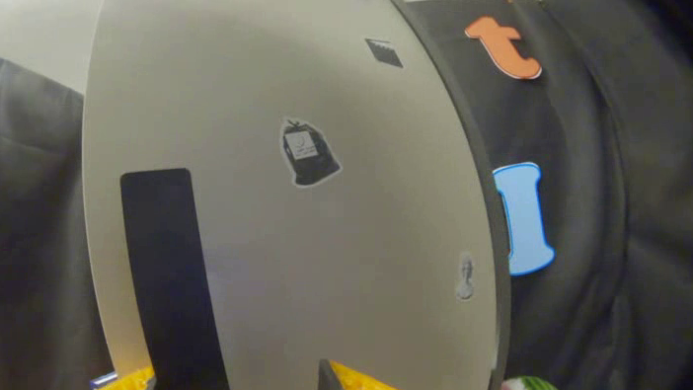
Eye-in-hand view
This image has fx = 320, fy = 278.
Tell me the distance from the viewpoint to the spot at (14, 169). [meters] The spot at (14, 169) sits about 0.484 m away.
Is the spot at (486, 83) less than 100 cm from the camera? yes
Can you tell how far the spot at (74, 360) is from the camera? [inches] I'd estimate 19.4 in.
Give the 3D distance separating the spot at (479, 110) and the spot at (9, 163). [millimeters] 1207 mm
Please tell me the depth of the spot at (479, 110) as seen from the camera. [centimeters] It's about 77.5 cm away.
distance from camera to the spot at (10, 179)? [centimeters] The depth is 46.8 cm.
